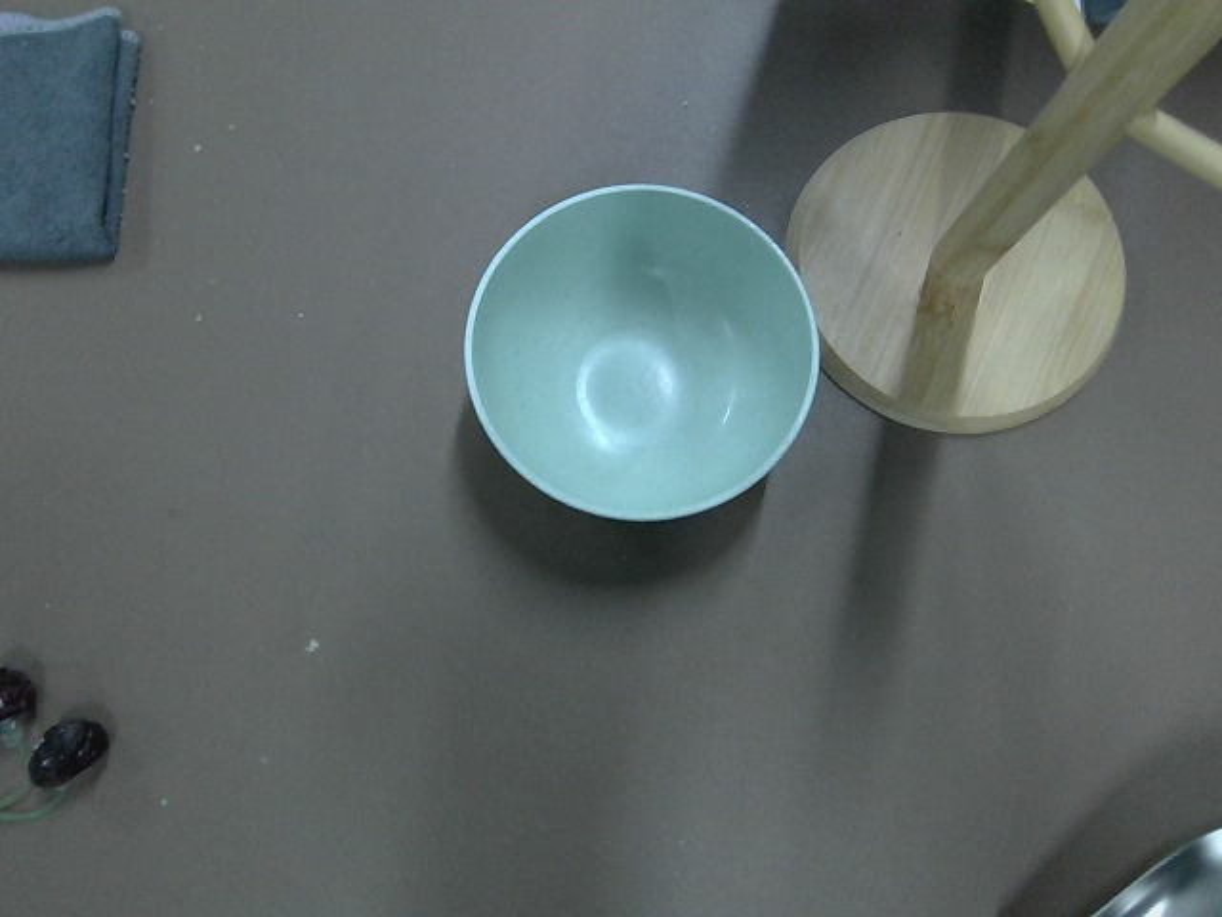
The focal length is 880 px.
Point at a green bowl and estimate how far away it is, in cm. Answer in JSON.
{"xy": [642, 354], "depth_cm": 38.1}
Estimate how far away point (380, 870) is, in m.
0.35
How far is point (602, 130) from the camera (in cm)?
41.4
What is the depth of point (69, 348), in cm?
39.4
